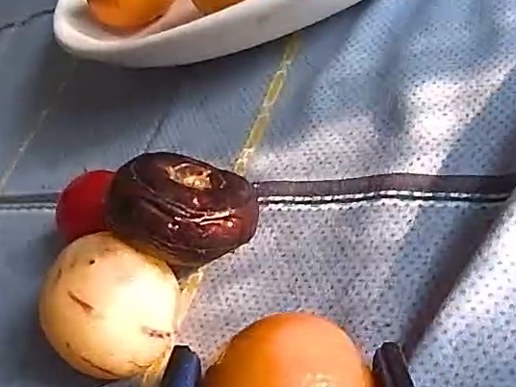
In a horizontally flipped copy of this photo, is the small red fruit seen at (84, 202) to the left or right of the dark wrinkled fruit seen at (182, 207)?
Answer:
right
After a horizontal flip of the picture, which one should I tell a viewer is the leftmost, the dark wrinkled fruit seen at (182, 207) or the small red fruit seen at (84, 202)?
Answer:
the dark wrinkled fruit
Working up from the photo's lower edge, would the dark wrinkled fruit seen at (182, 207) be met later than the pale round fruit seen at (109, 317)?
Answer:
yes
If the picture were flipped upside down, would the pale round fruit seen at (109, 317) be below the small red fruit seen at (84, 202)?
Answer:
no
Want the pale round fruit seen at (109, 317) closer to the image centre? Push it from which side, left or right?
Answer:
left
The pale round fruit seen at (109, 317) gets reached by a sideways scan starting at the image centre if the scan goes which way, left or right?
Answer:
left
